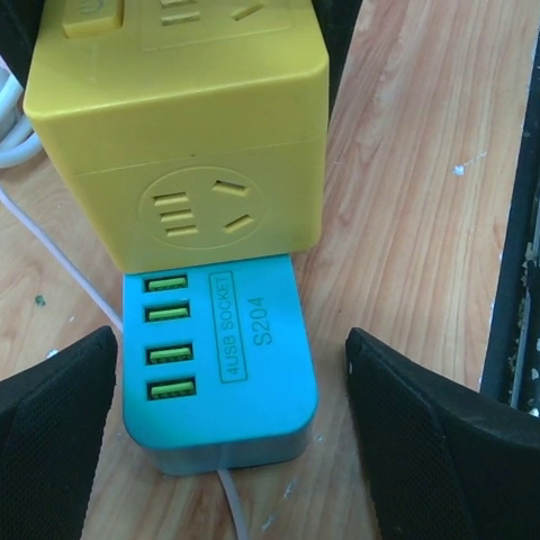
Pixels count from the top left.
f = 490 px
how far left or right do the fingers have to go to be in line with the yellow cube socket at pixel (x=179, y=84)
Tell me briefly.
9 mm left to line up with the yellow cube socket at pixel (x=179, y=84).
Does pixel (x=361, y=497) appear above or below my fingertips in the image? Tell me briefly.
Pixel (x=361, y=497) appears below the fingertips in the image.
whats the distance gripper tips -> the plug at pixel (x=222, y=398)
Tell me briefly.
Something like 33 mm.
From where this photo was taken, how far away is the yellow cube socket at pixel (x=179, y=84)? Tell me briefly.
Somewhere near 89 mm.
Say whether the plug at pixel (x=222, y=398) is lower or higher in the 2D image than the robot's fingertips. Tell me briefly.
In the 2D image, the plug at pixel (x=222, y=398) appears lower than the robot's fingertips.
